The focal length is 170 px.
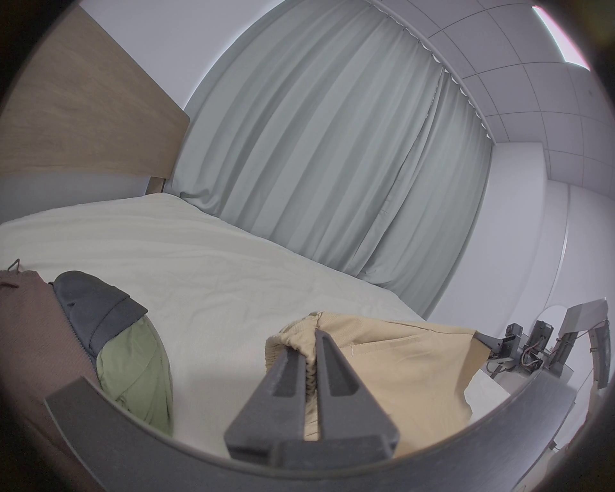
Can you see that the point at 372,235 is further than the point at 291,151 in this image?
Yes

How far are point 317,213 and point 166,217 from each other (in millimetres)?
853

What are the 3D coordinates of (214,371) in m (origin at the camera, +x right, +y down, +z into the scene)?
(-0.131, 0.176, 0.180)

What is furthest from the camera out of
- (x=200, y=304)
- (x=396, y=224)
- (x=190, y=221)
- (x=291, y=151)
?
(x=396, y=224)

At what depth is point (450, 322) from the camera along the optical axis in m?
1.39

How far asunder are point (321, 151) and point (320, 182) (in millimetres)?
205

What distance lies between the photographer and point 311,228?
3.705 ft

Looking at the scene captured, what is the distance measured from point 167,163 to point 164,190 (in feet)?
0.52

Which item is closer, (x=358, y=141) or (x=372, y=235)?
(x=358, y=141)

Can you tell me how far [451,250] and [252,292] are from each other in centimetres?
201.9

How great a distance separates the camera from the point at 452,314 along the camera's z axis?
4.610 ft

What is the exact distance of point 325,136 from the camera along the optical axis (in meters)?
0.96

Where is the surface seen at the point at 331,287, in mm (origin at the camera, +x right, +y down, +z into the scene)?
(117, 196, 789)

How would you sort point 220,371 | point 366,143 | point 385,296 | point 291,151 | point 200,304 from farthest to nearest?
point 385,296, point 366,143, point 291,151, point 200,304, point 220,371

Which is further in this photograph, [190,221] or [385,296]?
[385,296]

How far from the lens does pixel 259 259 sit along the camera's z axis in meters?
0.67

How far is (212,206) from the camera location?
92.7 cm

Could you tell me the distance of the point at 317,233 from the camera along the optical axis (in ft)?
3.75

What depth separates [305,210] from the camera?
106.5 centimetres

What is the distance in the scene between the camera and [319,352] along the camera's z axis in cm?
6.4

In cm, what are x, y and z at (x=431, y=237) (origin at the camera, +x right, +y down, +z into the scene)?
(119.4, -9.1, 136.6)

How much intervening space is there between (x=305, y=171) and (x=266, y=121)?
1.303 ft

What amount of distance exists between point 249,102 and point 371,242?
1250 millimetres
